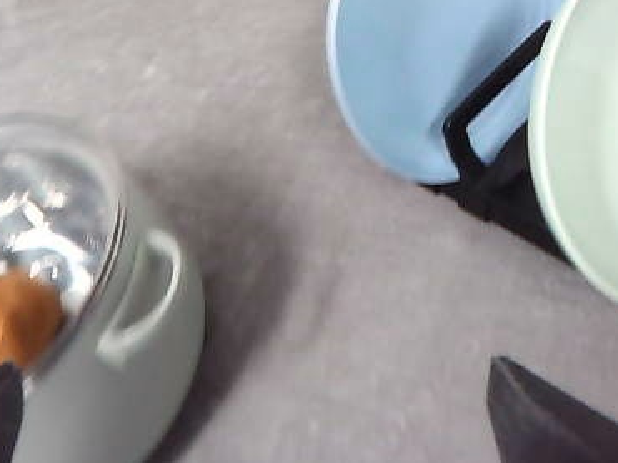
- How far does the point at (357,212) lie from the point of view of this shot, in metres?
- 0.549m.
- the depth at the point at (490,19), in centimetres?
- 51.3cm.
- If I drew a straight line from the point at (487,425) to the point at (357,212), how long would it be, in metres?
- 0.180m.
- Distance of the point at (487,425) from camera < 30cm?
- No.
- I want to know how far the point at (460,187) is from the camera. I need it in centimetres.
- 51.1cm.
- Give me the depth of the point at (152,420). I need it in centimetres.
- 44.5cm.
